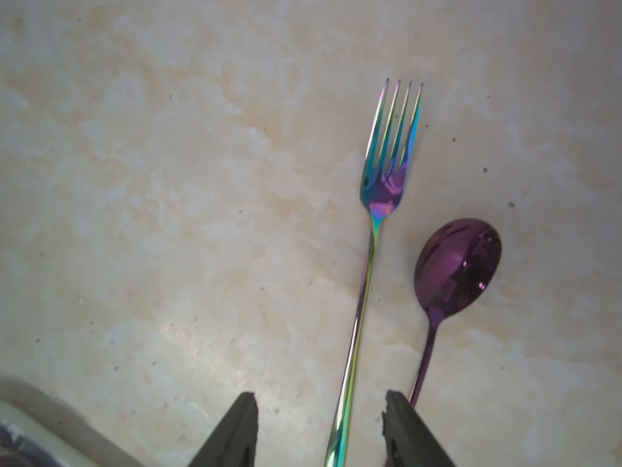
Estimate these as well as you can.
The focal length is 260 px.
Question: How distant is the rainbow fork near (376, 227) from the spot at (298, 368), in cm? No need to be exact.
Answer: 9cm

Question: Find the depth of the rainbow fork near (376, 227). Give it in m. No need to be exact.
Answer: 0.15m

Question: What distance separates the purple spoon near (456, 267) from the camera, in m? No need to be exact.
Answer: 0.13m

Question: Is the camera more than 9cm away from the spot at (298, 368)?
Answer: yes

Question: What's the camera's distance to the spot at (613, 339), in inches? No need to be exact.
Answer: 5in

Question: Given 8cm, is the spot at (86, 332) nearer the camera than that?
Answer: no

